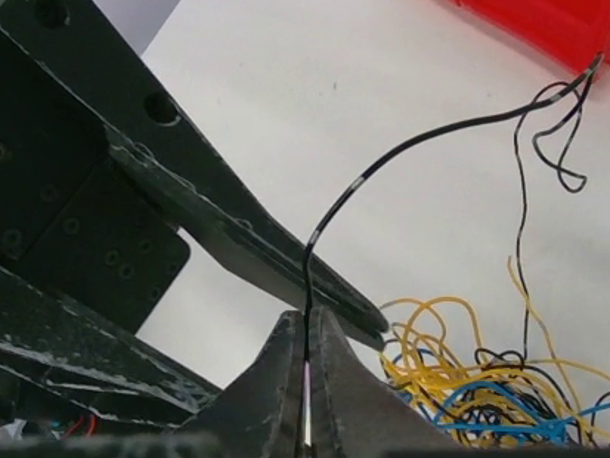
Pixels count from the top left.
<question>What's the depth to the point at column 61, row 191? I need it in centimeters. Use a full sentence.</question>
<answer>The camera sees the point at column 61, row 191 at a depth of 16.5 centimeters.</answer>
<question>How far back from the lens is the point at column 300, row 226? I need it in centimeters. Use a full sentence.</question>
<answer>From where the picture was taken, the point at column 300, row 226 is about 47.1 centimeters away.</answer>
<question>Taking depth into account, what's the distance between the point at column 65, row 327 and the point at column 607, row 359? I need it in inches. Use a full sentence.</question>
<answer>As the crow flies, the point at column 65, row 327 to the point at column 607, row 359 is 10.7 inches.</answer>
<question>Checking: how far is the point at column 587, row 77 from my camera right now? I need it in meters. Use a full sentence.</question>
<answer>In this image, the depth of the point at column 587, row 77 is roughly 0.361 meters.</answer>
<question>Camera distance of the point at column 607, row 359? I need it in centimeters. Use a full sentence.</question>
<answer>The estimated depth of the point at column 607, row 359 from the camera is 31.7 centimeters.</answer>
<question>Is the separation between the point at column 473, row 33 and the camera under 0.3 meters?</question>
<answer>no</answer>
